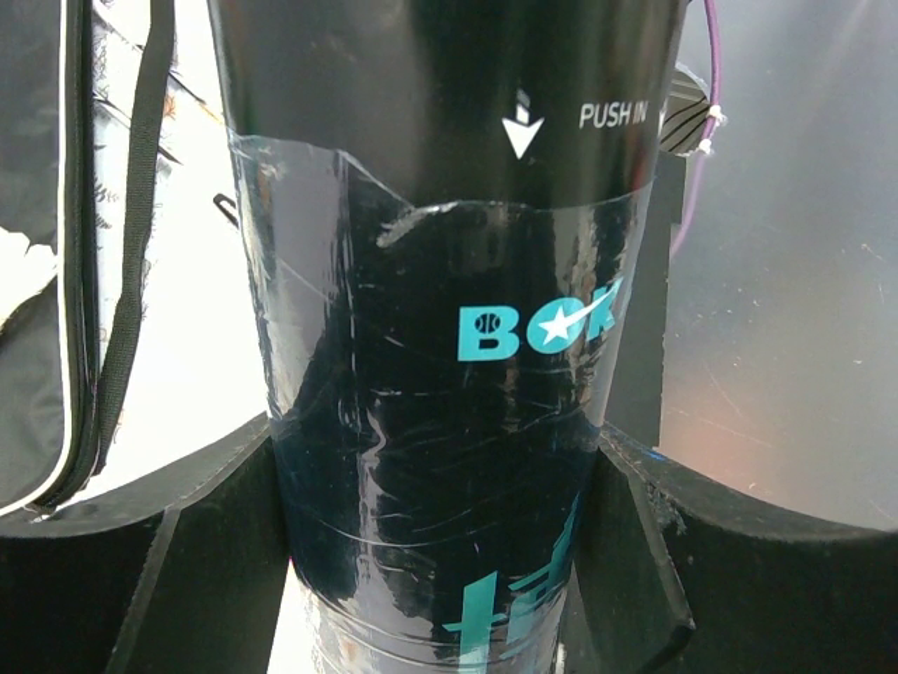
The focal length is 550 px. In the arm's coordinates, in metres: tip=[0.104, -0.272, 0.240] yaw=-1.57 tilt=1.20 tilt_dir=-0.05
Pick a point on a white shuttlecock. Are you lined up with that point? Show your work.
White shuttlecock: at (25, 266)
Spot straight below the gripper: (432, 408)
Gap right in the image: about -0.226 m
Gap up in the image: about 0.116 m
Image right, in the arm's axes = (cos(yaw), sin(yaw)) = (cos(-1.57), sin(-1.57)) = (0.001, -1.000)
Image up, in the arm's axes = (-sin(yaw), cos(yaw)) = (1.000, 0.001)
Move = gap right * image right + gap up * image up = -0.226 * (0.001, -1.000) + 0.116 * (1.000, 0.001) = (0.116, 0.226) m
New position = tip + move = (0.104, -0.272) + (0.116, 0.226) = (0.220, -0.046) m
Distance to move = sqrt(0.116^2 + 0.226^2) = 0.254 m
Lined up (within 0.02 m)? 0.254 >= 0.02, so no
